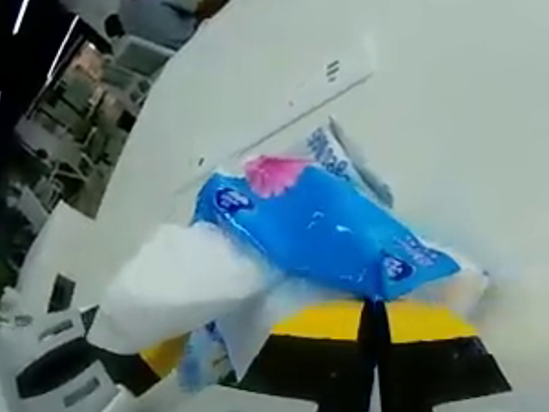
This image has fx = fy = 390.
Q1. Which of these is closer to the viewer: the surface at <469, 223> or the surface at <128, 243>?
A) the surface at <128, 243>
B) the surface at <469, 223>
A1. B) the surface at <469, 223>

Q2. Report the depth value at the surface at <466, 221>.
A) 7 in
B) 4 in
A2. A) 7 in

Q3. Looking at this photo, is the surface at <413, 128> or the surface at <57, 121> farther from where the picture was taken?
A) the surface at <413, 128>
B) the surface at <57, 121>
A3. B) the surface at <57, 121>

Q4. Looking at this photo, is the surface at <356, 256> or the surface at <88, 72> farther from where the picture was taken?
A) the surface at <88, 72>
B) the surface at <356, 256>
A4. A) the surface at <88, 72>

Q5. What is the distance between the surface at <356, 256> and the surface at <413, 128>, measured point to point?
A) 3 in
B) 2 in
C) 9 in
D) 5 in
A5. D) 5 in

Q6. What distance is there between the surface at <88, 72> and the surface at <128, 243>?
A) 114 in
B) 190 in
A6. B) 190 in

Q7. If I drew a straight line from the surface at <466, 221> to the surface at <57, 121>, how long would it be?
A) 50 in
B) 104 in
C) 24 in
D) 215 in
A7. D) 215 in

